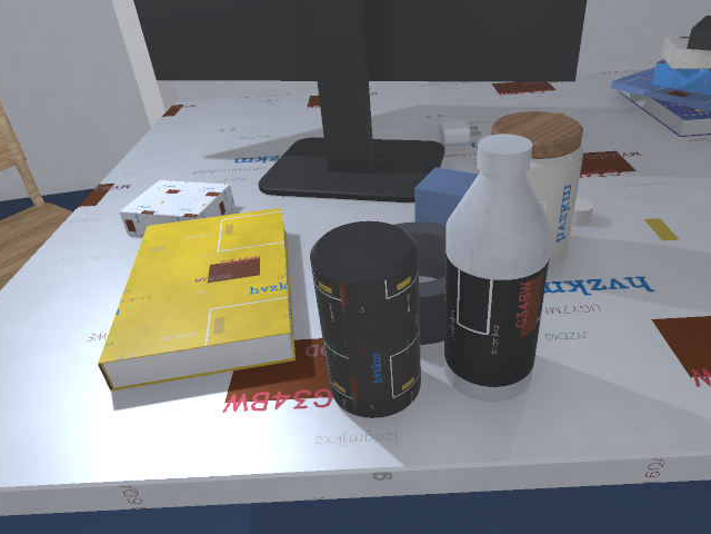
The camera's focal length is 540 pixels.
Along the camera's viewing axis, the box at (704,79) is 29 inches out.
Along the camera's viewing axis, the monitor at (356,58) is 24 inches out.
Along the camera's viewing axis, the can at (369,316) is 12 inches out.
Along the camera's viewing axis, the surface at (268,231) is 21 inches out.
Along the camera's viewing axis, the cap at (582,213) is 21 inches out.
Along the camera's viewing axis, the surface at (182,106) is 39 inches out.
Looking through the camera, the surface at (218,52) is about 26 inches away.
